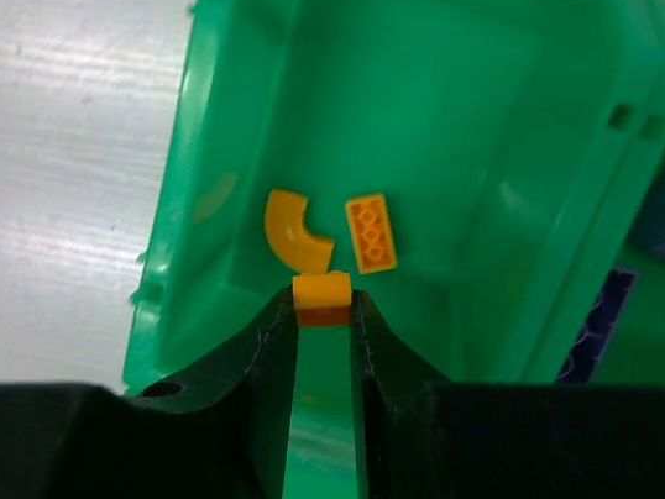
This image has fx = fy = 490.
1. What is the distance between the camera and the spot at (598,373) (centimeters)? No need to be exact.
23 centimeters
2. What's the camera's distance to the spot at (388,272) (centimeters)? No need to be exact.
22 centimeters
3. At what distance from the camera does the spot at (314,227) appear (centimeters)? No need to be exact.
22 centimeters
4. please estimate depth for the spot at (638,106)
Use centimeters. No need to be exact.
13 centimeters
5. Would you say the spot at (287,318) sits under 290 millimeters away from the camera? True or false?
true
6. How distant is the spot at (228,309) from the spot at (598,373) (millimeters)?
177 millimeters
